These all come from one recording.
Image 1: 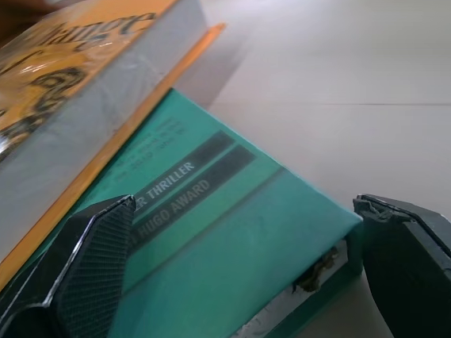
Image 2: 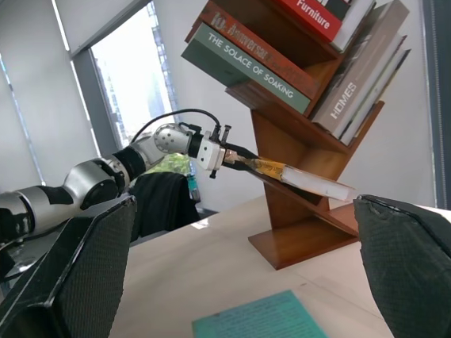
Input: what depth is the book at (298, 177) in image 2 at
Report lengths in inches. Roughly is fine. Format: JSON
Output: {"value_in": 19}
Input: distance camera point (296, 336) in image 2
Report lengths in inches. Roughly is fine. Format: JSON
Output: {"value_in": 15}
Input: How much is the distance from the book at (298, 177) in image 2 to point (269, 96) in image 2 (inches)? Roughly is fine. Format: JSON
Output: {"value_in": 5}
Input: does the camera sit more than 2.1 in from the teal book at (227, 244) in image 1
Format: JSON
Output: {"value": true}
